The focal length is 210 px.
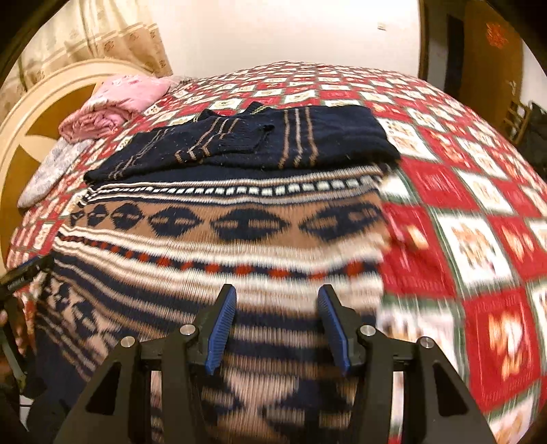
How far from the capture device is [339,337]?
0.248ft

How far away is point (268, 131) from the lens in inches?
11.24

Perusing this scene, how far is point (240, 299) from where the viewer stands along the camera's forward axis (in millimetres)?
142

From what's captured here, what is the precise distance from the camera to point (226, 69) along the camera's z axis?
1.425 meters

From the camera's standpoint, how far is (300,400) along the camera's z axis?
0.312ft

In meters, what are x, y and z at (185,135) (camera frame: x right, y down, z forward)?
(-0.151, -0.170, 0.303)

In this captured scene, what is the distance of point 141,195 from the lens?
23.4 cm

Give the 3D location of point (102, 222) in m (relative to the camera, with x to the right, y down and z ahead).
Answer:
(-0.237, -0.019, 0.216)

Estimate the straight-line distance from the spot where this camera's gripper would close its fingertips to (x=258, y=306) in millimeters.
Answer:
17

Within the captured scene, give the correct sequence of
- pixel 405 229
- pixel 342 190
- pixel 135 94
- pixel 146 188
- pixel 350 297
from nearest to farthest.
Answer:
pixel 350 297, pixel 405 229, pixel 342 190, pixel 146 188, pixel 135 94

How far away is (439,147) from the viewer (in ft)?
0.828

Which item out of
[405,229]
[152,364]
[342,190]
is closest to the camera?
[152,364]

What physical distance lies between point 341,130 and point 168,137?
11.28 inches

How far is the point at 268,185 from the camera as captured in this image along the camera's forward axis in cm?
21.7

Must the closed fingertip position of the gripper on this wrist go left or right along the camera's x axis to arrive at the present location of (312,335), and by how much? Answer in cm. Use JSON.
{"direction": "right", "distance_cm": 2.2}

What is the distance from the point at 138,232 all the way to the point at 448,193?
0.356m

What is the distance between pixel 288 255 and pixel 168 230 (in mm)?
124

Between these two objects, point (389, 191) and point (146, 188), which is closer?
point (389, 191)

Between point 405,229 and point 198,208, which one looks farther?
point 198,208

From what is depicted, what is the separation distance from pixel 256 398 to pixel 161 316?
0.095 m

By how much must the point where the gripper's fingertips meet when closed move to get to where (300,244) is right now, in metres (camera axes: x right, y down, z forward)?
(0.018, -0.031, 0.031)

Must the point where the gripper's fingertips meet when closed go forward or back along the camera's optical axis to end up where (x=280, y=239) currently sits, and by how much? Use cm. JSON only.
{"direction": "forward", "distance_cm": 3.7}

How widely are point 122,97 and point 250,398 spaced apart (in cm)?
110.7

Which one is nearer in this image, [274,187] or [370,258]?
[370,258]

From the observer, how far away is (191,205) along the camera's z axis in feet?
0.693

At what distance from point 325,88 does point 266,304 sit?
0.582 meters

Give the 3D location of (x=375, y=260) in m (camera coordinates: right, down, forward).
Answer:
(0.070, 0.017, 0.135)
